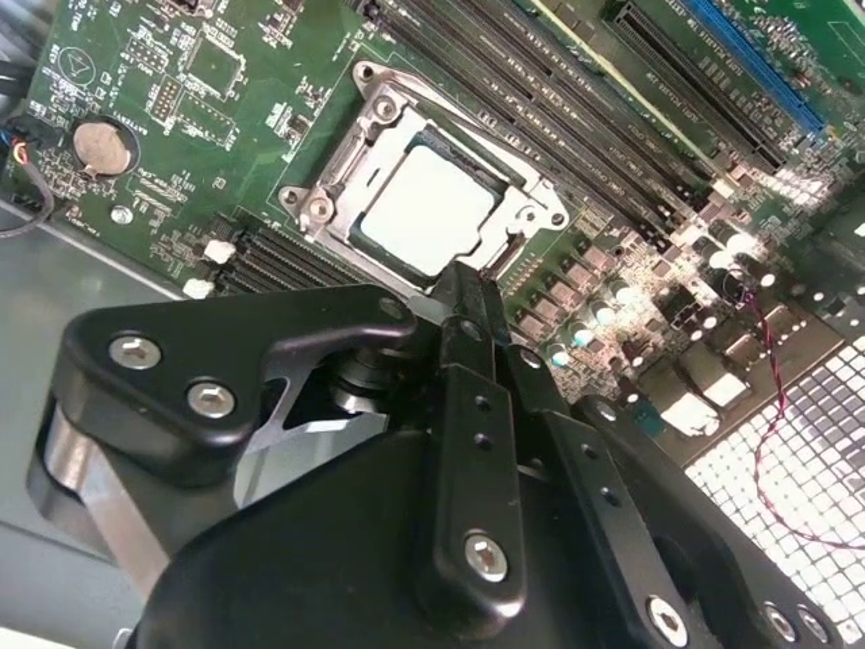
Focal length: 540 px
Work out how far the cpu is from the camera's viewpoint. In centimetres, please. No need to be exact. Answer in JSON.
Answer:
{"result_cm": 21}
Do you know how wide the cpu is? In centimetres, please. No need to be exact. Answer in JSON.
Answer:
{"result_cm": 4}
